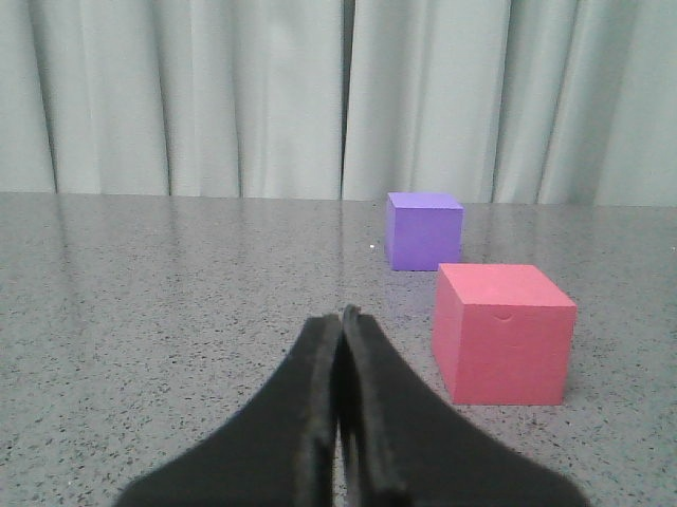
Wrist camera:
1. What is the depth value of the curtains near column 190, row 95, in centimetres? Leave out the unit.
68.3
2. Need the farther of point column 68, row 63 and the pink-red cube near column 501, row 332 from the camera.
point column 68, row 63
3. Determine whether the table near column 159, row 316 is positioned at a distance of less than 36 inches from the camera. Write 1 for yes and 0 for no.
1
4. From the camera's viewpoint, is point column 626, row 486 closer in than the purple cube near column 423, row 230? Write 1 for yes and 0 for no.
1
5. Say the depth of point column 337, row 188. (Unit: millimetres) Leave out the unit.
717
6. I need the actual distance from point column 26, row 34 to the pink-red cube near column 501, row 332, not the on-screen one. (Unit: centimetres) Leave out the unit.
67.1
